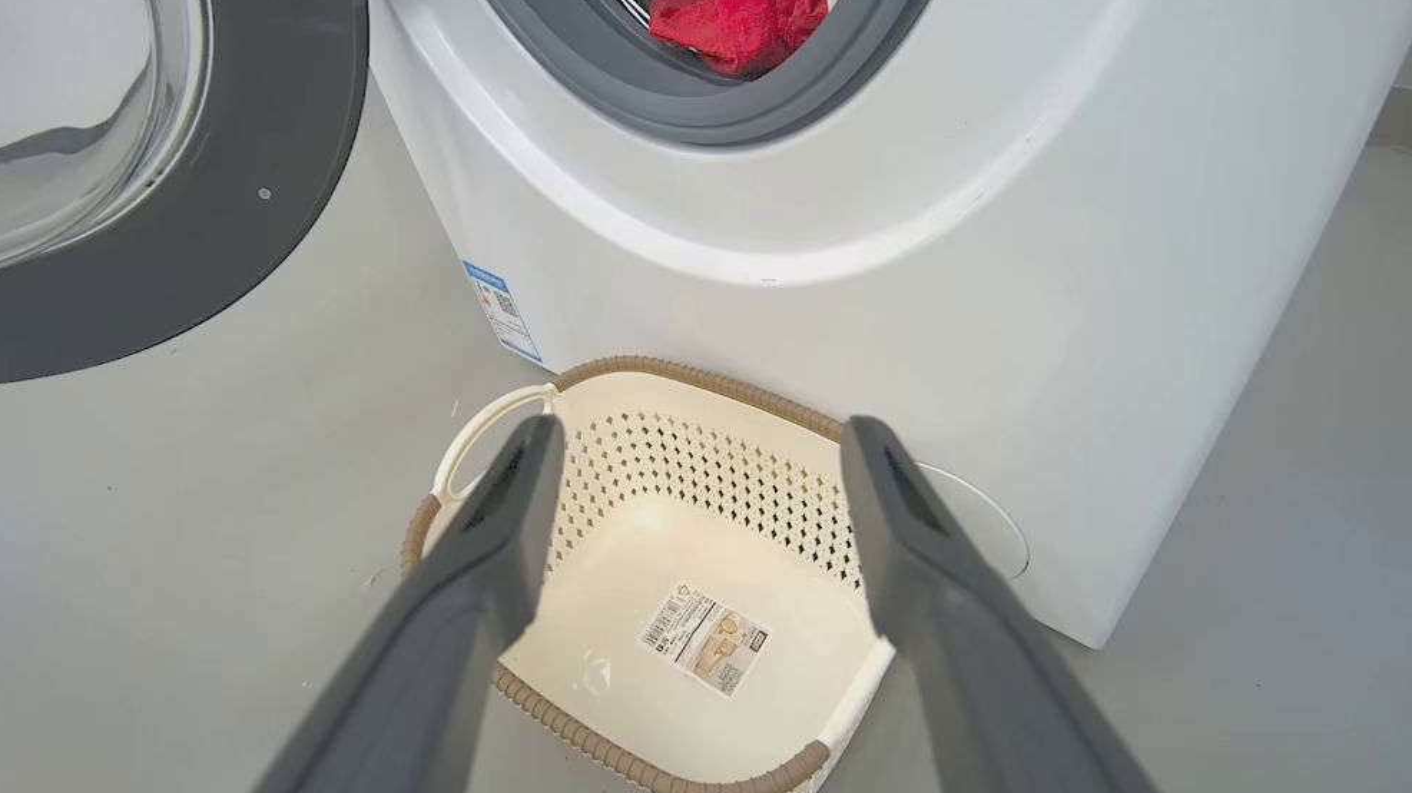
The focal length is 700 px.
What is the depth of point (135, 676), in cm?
55.4
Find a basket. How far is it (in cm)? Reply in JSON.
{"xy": [696, 662], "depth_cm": 48.0}
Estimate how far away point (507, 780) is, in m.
0.452
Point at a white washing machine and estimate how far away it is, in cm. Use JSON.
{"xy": [963, 228], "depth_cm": 28.9}
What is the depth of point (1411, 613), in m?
0.417
